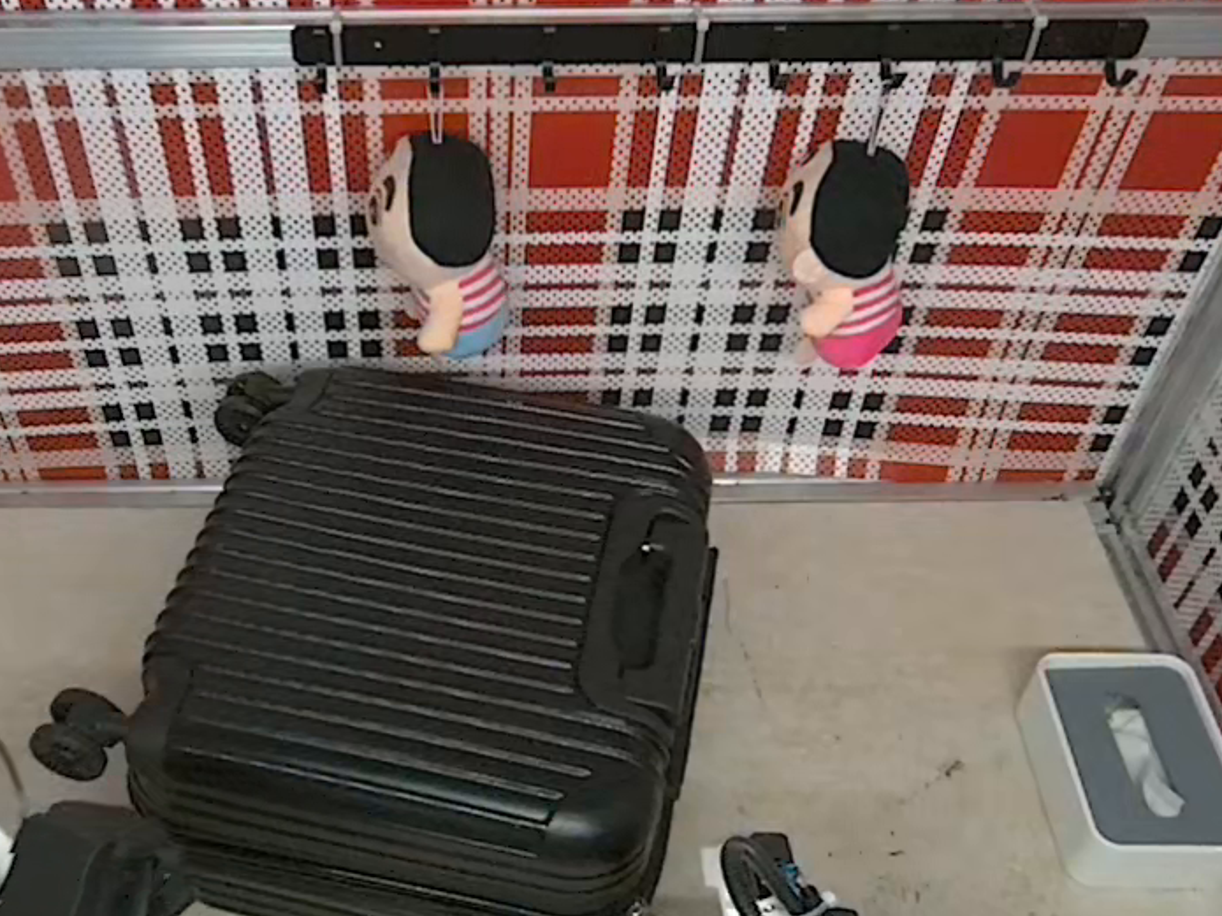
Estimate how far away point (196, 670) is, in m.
0.834
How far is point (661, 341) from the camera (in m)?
1.183
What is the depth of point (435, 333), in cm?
99.6
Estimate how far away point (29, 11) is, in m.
0.918
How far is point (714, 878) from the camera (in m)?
0.753
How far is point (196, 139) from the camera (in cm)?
100.3
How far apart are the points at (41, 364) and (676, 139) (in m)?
0.593
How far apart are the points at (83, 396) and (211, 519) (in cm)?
34.9
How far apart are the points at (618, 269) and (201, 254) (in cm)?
35.7
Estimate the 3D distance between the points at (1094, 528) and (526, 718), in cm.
70.3
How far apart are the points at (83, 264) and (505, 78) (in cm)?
39.2
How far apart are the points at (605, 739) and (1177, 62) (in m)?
0.669
